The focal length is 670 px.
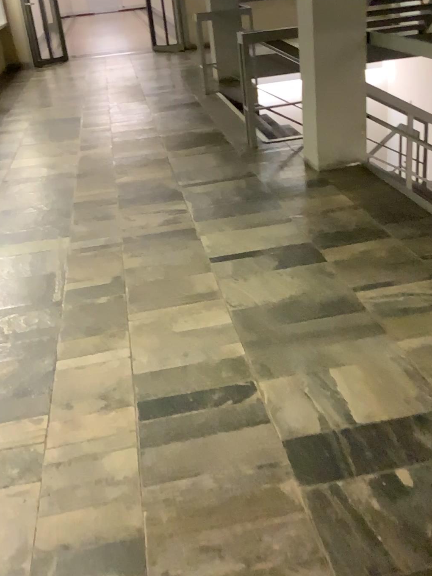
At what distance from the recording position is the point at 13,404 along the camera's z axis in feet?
8.28

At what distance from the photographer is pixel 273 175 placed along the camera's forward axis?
15.7 ft

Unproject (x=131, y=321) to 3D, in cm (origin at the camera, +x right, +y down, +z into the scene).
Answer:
(-38, 15, 301)

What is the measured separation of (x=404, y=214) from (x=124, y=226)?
1.68 meters

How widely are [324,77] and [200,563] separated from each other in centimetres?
374

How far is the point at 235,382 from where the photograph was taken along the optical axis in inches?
98.2

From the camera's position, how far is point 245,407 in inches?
92.3

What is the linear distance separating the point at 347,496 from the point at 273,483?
0.71 ft

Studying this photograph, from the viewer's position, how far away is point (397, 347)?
8.46ft

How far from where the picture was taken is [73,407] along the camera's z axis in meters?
2.46

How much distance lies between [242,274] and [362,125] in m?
2.00

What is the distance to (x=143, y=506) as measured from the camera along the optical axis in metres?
1.96

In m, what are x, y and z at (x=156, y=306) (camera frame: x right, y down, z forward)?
(-0.28, 0.08, 3.13)

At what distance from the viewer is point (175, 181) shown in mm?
4855

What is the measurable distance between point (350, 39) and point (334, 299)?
7.74 ft

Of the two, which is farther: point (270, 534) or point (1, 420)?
point (1, 420)

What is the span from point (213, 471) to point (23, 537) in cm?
57

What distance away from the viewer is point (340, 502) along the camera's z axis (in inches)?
73.7

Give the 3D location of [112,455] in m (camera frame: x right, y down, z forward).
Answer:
(-0.34, 0.54, 2.19)
